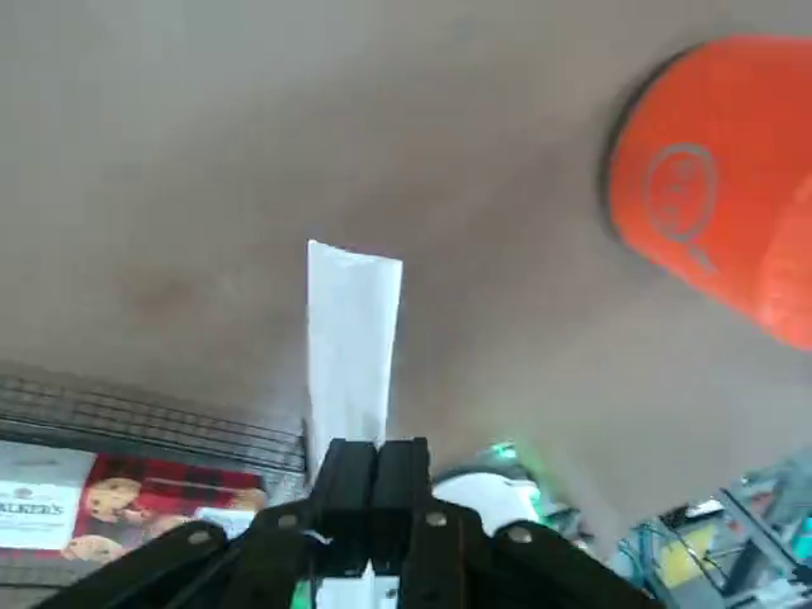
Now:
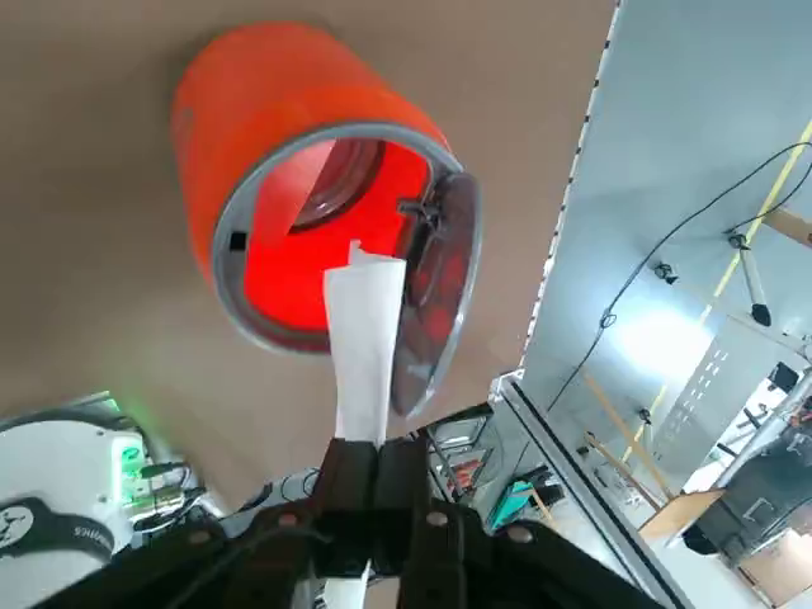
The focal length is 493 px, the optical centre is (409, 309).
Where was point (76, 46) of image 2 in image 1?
[539, 118]
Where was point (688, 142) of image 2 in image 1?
out of view
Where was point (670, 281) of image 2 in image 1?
out of view
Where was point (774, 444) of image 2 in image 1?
out of view
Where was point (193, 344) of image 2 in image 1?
[587, 385]
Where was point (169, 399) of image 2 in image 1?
[559, 444]
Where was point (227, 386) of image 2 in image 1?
[609, 425]
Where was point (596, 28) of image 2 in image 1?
out of view
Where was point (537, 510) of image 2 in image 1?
out of view
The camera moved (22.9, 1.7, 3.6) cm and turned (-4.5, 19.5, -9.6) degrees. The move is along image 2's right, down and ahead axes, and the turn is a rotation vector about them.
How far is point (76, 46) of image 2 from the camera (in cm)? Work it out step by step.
Match in image 1: (539, 118)
Lens distortion: small
With the camera's turn undone = (539, 118) rotated by (4.5, -19.5, 9.6) degrees = (403, 91)
Parallax in x = 403 - 76 = 327 px
Pixels from centre = 403 - 409 = -6 px
Depth = (focal length * move right - pixels from centre * move ahead) / parallax = (493 * 22.9 - (-6) * 3.6) / 327 = (11289.7 - (-21.6)) / 327 = 11311.3 / 327 = 34.6 cm
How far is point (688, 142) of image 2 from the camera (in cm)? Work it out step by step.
Match in image 1: out of view, so can't triangulate
Depth by eye: about 176.6 cm
